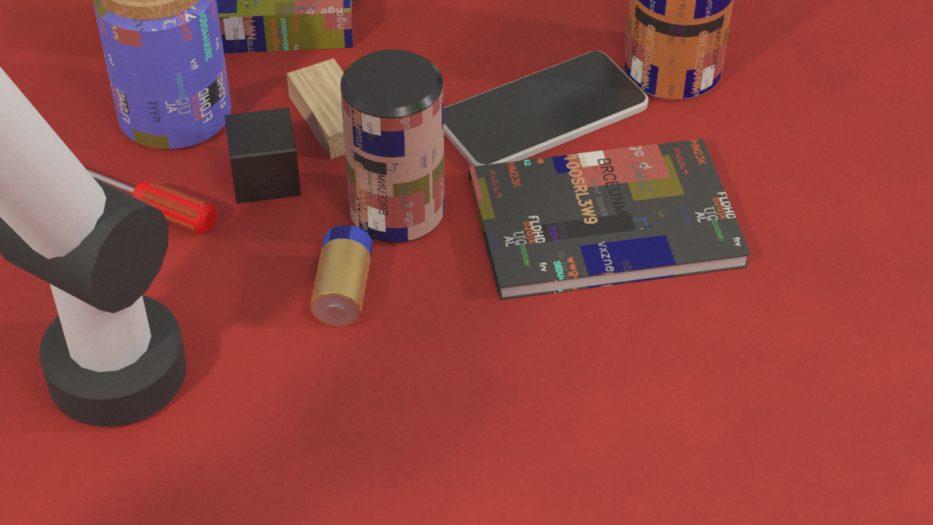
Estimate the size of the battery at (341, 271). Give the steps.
True span ~ 6.8 cm
Edges: (332, 325), (350, 226)
Span in pixels = sqrt((350 - 332)**2 + (325 - 226)**2) = 101 px
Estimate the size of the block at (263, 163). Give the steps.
True span ~ 6.2 cm
Edges: (257, 111), (268, 199)
Span in pixels = sqrt((268 - 257)**2 + (199 - 111)**2) = 89 px
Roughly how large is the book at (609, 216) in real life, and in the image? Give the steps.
True span ~ 17.2 cm
Edges: (482, 233), (728, 201)
Span in pixels = sqrt((728 - 482)**2 + (233 - 201)**2) = 248 px
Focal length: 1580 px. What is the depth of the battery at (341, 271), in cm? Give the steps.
Depth = focal length * true span / span in pixels = 1580 * 6.8 / 101 = 106.4 cm
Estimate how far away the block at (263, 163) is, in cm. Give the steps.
Depth = focal length * true span / span in pixels = 1580 * 6.2 / 89 = 110.1 cm
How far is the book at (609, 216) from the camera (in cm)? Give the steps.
Depth = focal length * true span / span in pixels = 1580 * 17.2 / 248 = 109.6 cm
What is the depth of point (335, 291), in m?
1.009
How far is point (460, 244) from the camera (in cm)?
108.2
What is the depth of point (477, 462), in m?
0.959
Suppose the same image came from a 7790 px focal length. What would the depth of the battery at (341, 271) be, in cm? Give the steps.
Depth = focal length * true span / span in pixels = 7790 * 6.8 / 101 = 524.5 cm
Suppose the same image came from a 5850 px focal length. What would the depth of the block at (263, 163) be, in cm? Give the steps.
Depth = focal length * true span / span in pixels = 5850 * 6.2 / 89 = 407.5 cm
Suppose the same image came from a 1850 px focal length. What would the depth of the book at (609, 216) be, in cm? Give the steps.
Depth = focal length * true span / span in pixels = 1850 * 17.2 / 248 = 128.3 cm
